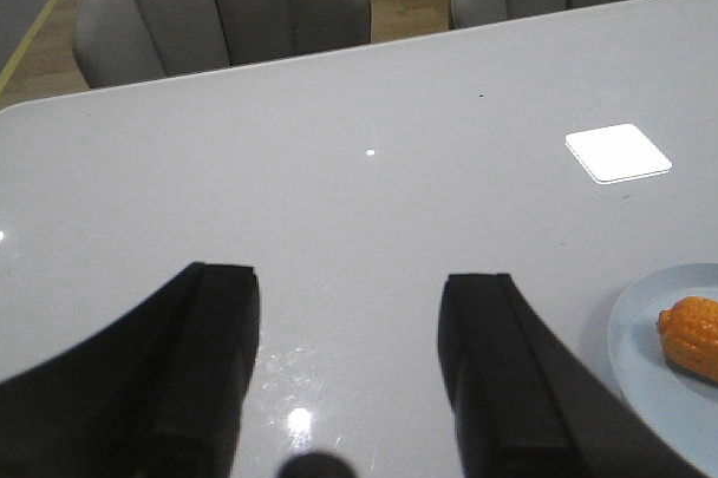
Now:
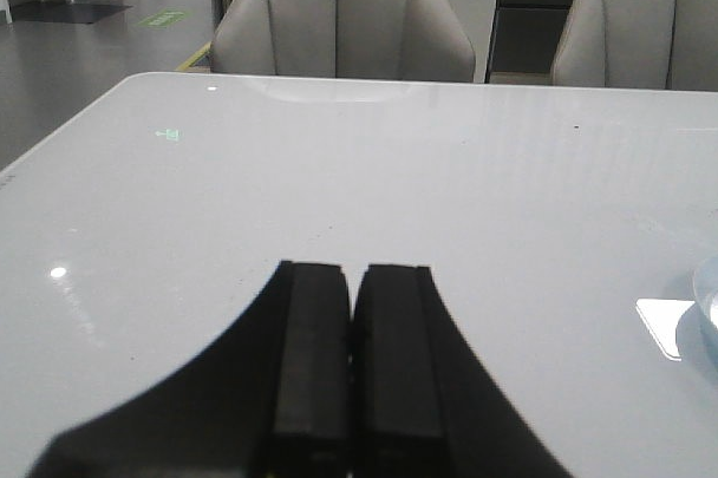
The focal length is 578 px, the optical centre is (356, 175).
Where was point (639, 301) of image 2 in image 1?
hidden
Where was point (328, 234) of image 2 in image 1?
hidden
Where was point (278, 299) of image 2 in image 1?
on the gripper
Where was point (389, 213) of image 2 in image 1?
[303, 287]
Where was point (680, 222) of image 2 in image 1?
[589, 229]
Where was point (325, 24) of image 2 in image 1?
out of view
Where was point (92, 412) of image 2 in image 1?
out of view
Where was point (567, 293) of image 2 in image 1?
hidden
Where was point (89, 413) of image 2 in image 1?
out of view
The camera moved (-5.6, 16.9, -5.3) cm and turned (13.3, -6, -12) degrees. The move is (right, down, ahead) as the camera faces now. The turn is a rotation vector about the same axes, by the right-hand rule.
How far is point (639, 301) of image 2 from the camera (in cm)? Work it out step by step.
Match in image 1: hidden, so can't triangulate
Estimated depth ≈ 41.2 cm
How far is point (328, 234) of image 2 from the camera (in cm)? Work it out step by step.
Match in image 1: hidden, so can't triangulate
Estimated depth ≈ 48.5 cm
